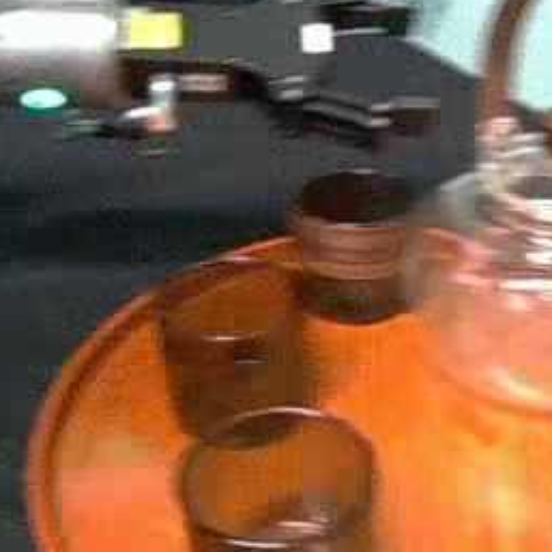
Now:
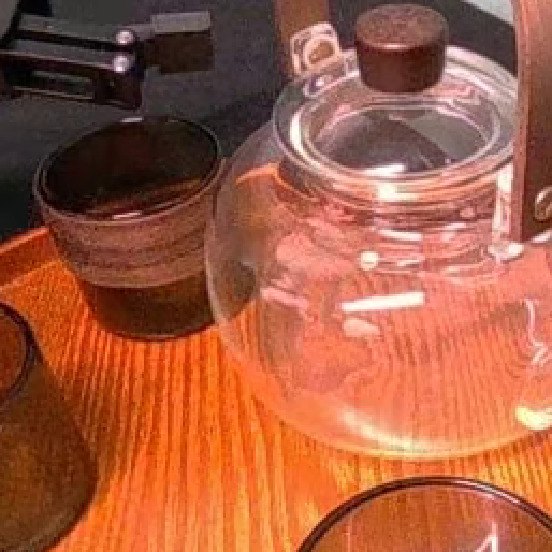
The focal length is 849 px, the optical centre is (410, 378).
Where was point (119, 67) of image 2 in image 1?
[373, 125]
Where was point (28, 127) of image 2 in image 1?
[247, 179]
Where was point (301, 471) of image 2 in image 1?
[455, 411]
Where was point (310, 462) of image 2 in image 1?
[462, 406]
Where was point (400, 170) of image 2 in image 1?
out of view
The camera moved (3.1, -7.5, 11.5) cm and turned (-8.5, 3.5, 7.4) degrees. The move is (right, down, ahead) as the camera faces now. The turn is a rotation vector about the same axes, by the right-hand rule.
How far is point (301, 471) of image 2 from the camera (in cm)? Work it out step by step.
Match in image 1: (455, 411)
Lens distortion: small
Without the rotation = (455, 411) rotated by (8.5, -3.5, -7.4) degrees = (399, 282)
Shift in y = 282 - 471 = -189 px
Pixels from centre = 282 - 378 = -96 px
Depth = (focal length × move down - pixels from centre × move ahead) / shift = (849 × (-7.5) - (-96) × 11.5) / (-189) = (-6367.5 - (-1104)) / (-189) = -5263.5 / (-189) = 27.8 cm
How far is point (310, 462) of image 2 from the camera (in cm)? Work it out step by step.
Match in image 1: (462, 406)
Lens distortion: small
Without the rotation = (462, 406) rotated by (8.5, -3.5, -7.4) degrees = (405, 276)
Shift in y = 276 - 462 = -186 px
Pixels from centre = 276 - 378 = -102 px
Depth = (focal length × move down - pixels from centre × move ahead) / shift = (849 × (-7.5) - (-102) × 11.5) / (-186) = (-6367.5 - (-1173)) / (-186) = -5194.5 / (-186) = 27.9 cm
